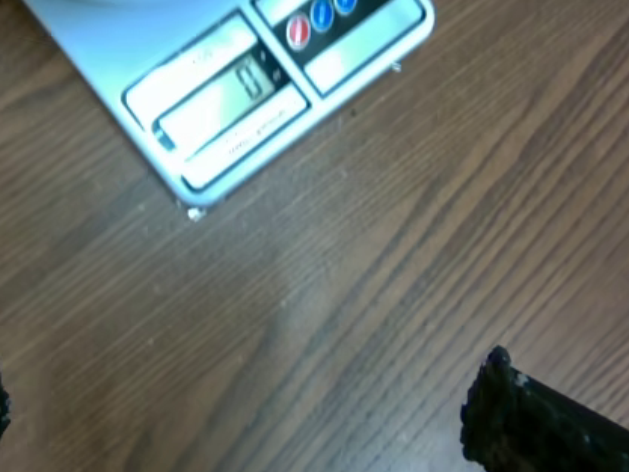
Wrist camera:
The displacement from the fingertips to the scale at (260, 76) in the end-effector frame is one centimetre to the right, three centimetres up and sixteen centimetres forward.
